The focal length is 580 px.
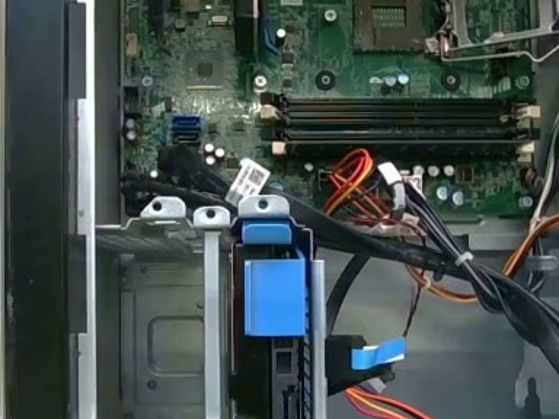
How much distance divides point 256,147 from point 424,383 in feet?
0.575

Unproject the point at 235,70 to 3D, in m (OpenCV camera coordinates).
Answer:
(-0.026, -0.081, 0.348)

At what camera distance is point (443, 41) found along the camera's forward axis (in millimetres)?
355

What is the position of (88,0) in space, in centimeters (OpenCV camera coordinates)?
(-6.3, -6.8, 19.3)

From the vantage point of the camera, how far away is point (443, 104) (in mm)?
347

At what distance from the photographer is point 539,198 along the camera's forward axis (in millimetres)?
344

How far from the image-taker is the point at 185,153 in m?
0.287

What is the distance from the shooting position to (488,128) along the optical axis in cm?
34.7

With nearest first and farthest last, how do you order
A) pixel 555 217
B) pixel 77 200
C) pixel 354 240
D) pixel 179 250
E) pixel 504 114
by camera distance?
pixel 77 200 → pixel 354 240 → pixel 179 250 → pixel 555 217 → pixel 504 114

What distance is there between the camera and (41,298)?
173 millimetres

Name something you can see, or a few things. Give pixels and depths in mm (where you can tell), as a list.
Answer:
- disk (271, 297): 195 mm
- blue-ended cable (367, 357)

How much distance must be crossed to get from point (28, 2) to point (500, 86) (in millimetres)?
272

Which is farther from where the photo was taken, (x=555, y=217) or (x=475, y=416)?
(x=475, y=416)

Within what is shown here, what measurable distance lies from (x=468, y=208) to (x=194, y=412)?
0.203m

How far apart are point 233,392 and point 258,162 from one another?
17.3 cm

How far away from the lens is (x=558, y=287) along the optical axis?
12.17 inches

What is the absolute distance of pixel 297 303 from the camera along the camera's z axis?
0.196 meters
